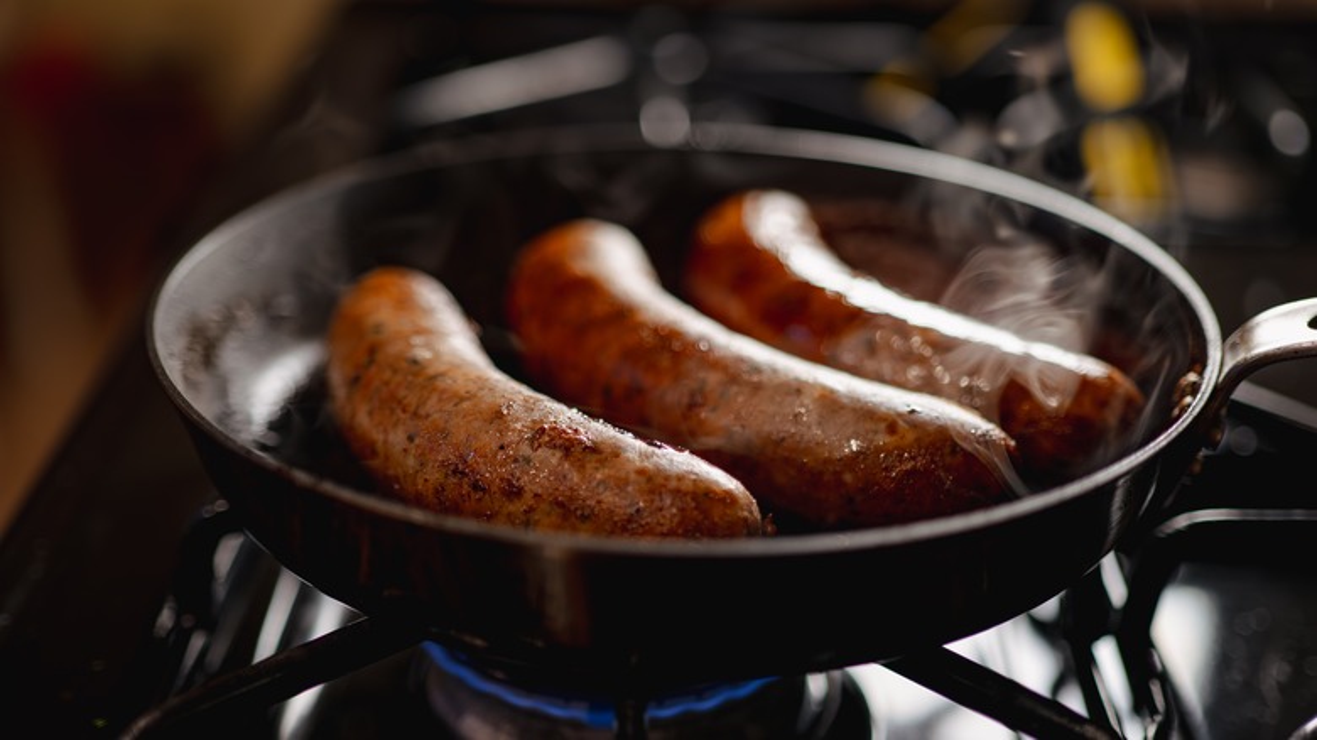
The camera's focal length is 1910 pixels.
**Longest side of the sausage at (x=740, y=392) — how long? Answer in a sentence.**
It's 0.117 meters long.

